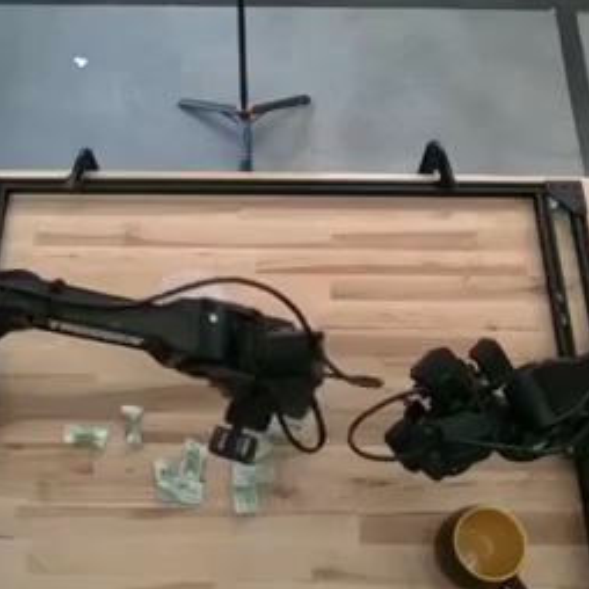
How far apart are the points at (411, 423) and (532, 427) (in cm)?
17.0
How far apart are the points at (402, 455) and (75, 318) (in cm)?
42.5
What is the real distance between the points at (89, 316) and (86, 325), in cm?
0.9
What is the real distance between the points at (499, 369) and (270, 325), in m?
0.288
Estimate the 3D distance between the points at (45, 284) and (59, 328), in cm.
4.4
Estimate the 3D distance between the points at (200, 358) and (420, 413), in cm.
32.2
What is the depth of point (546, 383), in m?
0.735
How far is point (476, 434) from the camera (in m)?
0.763
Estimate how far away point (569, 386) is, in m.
0.725
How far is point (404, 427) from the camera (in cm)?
87.7
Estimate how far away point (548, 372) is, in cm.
73.7
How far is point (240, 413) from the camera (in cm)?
88.8
